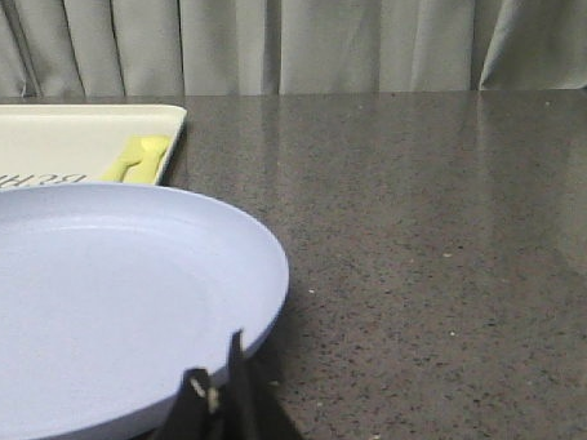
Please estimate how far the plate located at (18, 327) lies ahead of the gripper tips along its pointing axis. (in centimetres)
16.5 centimetres.
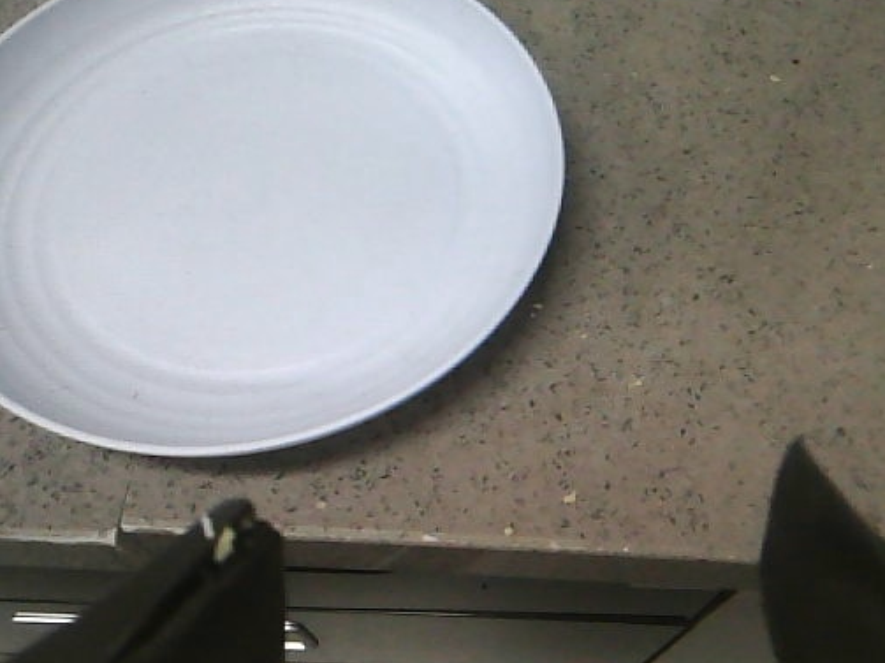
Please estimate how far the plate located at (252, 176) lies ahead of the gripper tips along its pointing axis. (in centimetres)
23.5 centimetres.
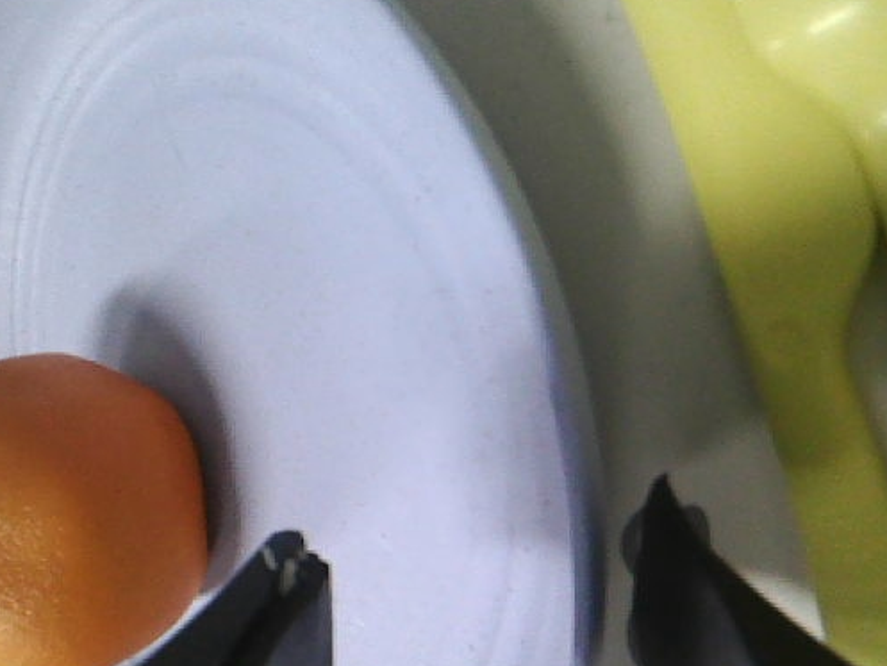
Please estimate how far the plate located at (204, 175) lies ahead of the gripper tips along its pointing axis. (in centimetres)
9.6 centimetres.
